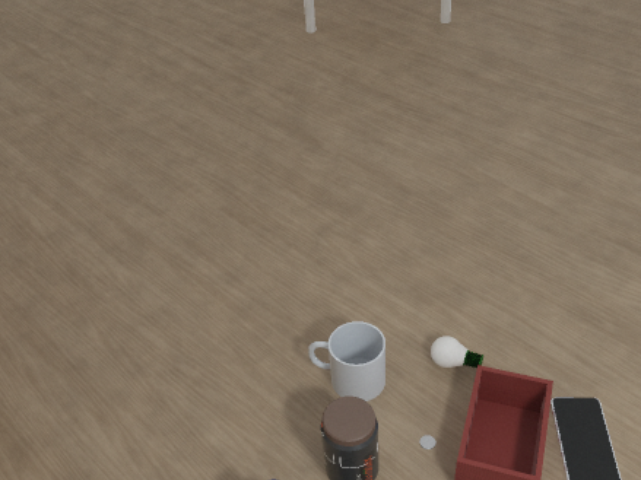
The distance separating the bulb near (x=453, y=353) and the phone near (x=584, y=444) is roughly 228 millimeters.
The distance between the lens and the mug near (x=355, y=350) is 1146 millimeters.
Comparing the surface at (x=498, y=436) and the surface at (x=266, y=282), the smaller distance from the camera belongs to the surface at (x=498, y=436).
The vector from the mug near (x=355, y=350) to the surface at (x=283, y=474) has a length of 235 millimeters.
